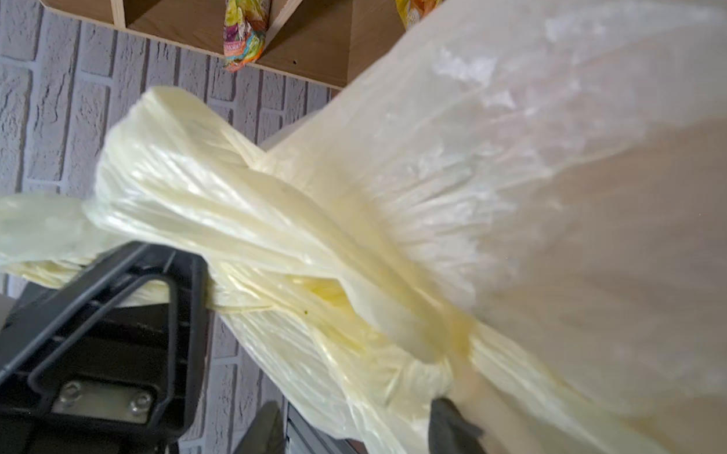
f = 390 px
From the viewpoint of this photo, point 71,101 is 56.1 cm away.
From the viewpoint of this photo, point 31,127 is 53.8 cm away.
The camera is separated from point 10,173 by 52.8 cm.
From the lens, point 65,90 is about 55.6 cm away.
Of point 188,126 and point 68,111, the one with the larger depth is point 68,111.
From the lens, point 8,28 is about 52.2 cm away.
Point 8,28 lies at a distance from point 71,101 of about 11.6 cm.
